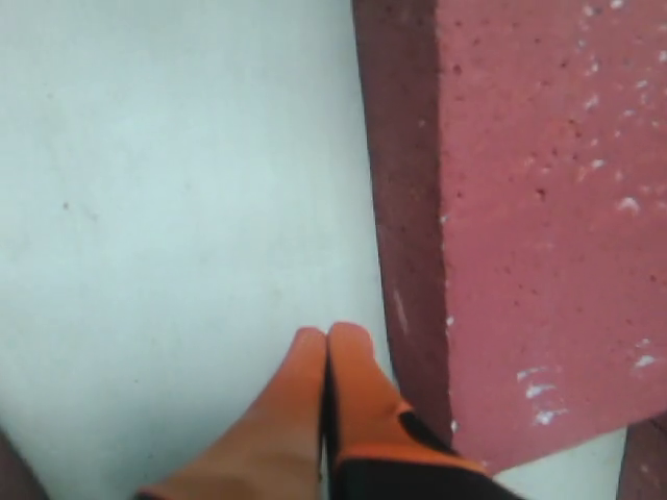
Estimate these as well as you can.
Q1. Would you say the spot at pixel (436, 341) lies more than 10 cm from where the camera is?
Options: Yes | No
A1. Yes

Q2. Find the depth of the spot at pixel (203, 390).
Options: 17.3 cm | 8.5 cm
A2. 17.3 cm

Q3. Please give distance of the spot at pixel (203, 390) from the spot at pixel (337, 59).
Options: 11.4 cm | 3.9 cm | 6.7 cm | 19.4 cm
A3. 11.4 cm

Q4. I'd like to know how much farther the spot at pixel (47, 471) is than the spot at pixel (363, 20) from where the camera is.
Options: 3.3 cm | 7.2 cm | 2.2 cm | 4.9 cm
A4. 3.3 cm

